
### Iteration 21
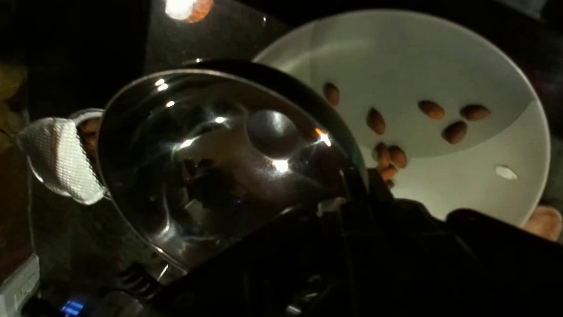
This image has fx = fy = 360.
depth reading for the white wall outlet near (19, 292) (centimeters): 46
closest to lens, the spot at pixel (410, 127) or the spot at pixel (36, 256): spot at pixel (410, 127)
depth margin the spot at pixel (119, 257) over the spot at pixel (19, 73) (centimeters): 12

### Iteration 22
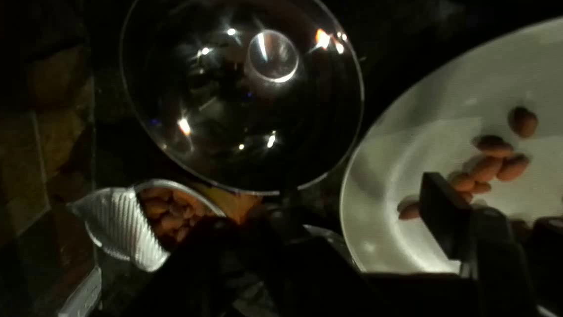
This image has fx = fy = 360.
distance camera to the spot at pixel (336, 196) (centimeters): 27
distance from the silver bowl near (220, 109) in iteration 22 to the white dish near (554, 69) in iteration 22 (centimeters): 18
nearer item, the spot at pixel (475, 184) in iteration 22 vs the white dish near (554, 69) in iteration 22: white dish near (554, 69) in iteration 22
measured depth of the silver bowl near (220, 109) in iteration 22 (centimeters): 23
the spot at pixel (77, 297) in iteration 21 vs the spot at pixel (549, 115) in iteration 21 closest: spot at pixel (549, 115) in iteration 21
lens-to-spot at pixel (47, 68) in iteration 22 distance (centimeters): 22
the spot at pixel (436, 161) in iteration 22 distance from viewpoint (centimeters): 21
